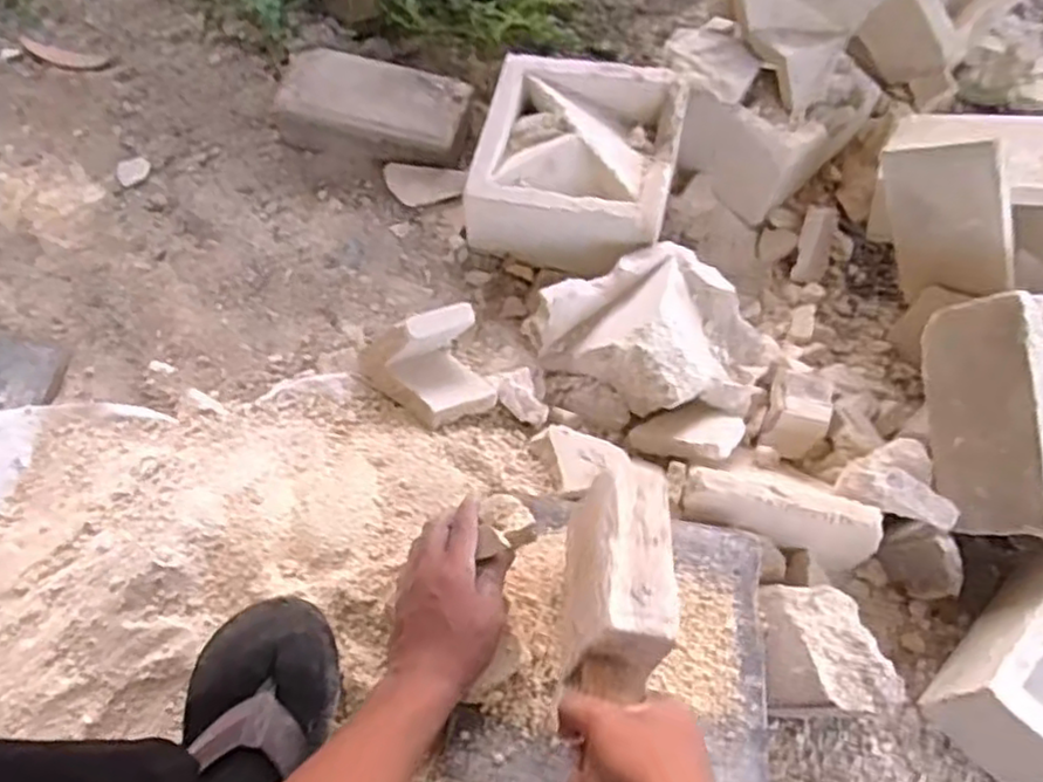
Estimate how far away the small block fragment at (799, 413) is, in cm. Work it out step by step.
Opposite edges: (809, 370), (786, 459)
Real span ≈ 9.0 cm
Span in pixels = sqrt((809 - 786)^2 + (459 - 370)^2) = 92 px
Focal length ≈ 790 px
Distance = focal length * real span / span in pixels = 790 * 9.0 / 92 = 77.3 cm
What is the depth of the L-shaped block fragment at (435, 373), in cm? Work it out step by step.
Opposite edges: (359, 356), (474, 322)
Real span ≈ 11.4 cm
Span in pixels = sqrt((474 - 359)^2 + (356 - 322)^2) = 120 px
Distance = focal length * real span / span in pixels = 790 * 11.4 / 120 = 75.0 cm
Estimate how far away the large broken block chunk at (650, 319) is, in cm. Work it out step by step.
Opposite edges: (533, 338), (765, 339)
Real span ≈ 23.3 cm
Span in pixels = sqrt((765 - 533)^2 + (339 - 338)^2) = 232 px
Distance = focal length * real span / span in pixels = 790 * 23.3 / 232 = 79.3 cm
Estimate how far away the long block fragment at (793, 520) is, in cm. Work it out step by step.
Opposite edges: (687, 477), (878, 549)
Real span ≈ 18.5 cm
Span in pixels = sqrt((878 - 687)^2 + (549 - 477)^2) = 204 px
Distance = focal length * real span / span in pixels = 790 * 18.5 / 204 = 71.6 cm
